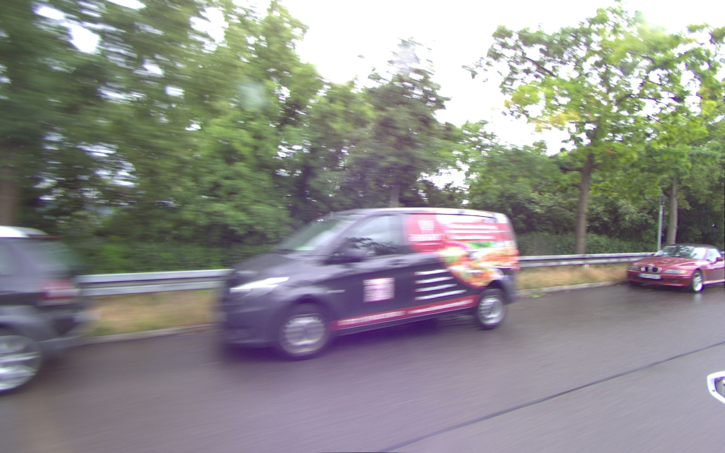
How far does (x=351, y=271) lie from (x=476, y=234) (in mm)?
2329

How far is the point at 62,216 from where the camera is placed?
34.4ft

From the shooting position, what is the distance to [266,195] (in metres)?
12.8

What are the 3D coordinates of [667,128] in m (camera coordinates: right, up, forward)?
(10.43, 3.36, 12.85)

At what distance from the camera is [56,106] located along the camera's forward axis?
634cm

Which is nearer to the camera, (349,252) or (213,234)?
(349,252)

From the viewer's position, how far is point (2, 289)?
3437mm

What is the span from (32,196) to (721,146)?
23918mm

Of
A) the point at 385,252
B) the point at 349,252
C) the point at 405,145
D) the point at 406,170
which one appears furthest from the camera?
the point at 405,145

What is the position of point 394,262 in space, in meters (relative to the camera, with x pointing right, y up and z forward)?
(0.41, -0.44, 5.13)

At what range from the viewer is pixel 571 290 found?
10209mm

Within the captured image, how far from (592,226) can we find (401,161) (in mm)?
19817

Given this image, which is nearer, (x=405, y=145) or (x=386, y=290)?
(x=386, y=290)

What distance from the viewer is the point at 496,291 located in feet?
20.1

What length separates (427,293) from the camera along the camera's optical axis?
17.7 feet

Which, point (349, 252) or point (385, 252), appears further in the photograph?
point (385, 252)

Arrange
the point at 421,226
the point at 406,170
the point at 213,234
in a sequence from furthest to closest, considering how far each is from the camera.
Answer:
the point at 213,234, the point at 406,170, the point at 421,226

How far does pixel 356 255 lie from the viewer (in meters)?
4.65

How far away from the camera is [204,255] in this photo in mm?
10010

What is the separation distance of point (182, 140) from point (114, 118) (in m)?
1.20

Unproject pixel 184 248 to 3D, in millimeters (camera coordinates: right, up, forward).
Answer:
(-4660, -470, 9565)

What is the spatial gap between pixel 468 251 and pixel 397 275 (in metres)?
1.38

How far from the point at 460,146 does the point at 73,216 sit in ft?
38.2
